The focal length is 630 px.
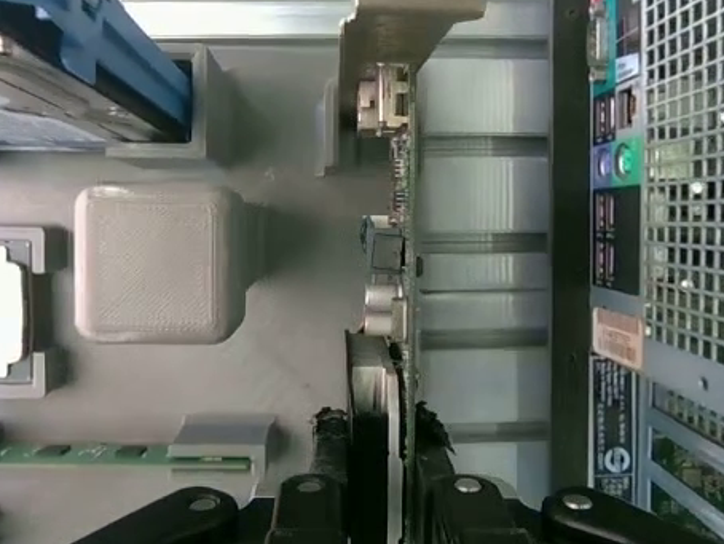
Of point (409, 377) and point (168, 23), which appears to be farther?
point (168, 23)

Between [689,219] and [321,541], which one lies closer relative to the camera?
[321,541]

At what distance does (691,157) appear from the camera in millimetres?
179

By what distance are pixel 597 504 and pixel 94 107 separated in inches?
5.47

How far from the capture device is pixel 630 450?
0.831 feet

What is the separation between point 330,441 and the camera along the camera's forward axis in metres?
0.134

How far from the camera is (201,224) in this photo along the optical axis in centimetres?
11.3

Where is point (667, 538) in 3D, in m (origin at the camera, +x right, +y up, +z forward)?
(0.044, -0.038, 0.092)

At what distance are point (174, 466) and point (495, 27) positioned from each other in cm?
21.4

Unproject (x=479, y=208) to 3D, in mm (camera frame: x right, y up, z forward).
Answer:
(49, 27, 262)

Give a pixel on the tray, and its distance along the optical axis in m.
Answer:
(273, 386), 0.259 m

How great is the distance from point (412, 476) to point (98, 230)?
0.080 meters

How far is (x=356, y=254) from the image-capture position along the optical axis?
0.840 ft

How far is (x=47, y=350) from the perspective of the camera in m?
0.248

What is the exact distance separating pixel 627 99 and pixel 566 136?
0.031 m

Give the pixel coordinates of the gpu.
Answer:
(394, 177)

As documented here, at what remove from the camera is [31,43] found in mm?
106

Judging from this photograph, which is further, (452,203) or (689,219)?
(452,203)

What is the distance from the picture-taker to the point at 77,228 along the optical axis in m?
0.113
